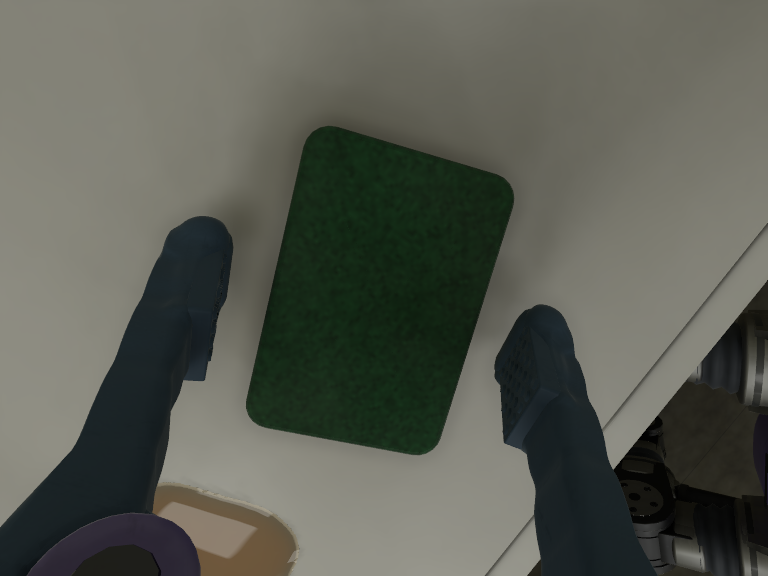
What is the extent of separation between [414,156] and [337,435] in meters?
0.09

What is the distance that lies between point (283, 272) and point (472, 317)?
0.06 meters

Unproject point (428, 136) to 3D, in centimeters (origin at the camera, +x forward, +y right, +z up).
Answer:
(15.4, 1.6, 5.4)

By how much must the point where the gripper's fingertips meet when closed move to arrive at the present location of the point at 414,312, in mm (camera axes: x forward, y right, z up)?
(-2, 12, -3)

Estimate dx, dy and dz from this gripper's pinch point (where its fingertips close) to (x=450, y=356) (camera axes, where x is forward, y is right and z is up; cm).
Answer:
(0.2, 2.4, -1.7)

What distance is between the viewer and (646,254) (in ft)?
0.56

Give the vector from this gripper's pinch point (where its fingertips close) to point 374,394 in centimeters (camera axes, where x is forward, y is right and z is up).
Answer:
(0.2, 0.0, -2.9)

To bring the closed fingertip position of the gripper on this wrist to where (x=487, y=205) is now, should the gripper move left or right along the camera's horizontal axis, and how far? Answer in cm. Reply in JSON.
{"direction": "right", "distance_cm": 3.4}

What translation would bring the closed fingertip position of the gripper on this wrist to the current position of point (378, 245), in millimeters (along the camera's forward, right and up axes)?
(-8, 1, 17)

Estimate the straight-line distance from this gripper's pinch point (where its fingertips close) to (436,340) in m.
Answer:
0.02

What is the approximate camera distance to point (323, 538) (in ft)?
0.60

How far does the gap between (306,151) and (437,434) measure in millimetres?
98

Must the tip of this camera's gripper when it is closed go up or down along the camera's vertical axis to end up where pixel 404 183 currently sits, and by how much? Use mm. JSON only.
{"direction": "up", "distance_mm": 35}

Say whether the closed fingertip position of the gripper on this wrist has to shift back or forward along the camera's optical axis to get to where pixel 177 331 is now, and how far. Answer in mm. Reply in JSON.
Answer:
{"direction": "back", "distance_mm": 49}

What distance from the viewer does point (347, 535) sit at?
0.602 feet

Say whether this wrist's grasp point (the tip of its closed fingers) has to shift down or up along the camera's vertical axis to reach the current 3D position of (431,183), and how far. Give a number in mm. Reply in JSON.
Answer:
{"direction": "up", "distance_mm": 35}

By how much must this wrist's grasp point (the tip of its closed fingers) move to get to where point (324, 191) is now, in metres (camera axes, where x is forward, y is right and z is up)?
(-0.012, -0.014, 0.032)

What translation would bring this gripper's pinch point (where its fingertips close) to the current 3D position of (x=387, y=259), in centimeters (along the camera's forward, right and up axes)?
(-0.7, 0.4, 1.3)

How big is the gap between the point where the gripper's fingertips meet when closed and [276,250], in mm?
46

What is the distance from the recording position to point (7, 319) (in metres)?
0.15
